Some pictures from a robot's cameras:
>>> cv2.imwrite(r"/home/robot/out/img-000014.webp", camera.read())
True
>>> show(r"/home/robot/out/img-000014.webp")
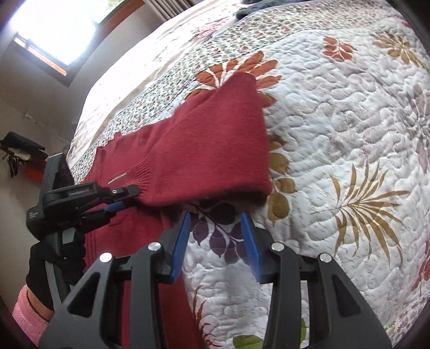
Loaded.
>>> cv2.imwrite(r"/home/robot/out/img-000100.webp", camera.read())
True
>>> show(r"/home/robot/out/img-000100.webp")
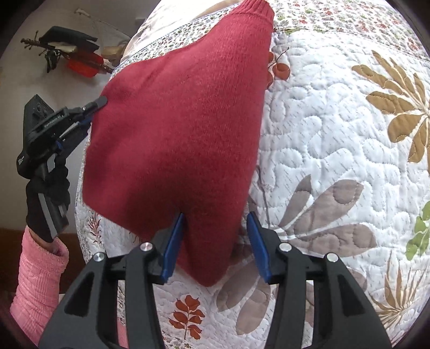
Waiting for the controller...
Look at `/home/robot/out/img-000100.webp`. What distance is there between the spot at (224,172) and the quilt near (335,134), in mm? 95
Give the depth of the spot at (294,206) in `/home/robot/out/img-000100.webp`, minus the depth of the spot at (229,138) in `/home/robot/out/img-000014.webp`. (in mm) -23
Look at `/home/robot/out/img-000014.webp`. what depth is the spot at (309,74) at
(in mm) 158
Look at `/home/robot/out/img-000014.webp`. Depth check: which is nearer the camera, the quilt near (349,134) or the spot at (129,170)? quilt near (349,134)
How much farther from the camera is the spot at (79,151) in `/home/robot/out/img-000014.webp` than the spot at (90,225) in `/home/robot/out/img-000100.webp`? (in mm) 298
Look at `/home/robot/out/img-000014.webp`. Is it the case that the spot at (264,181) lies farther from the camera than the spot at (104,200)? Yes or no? no
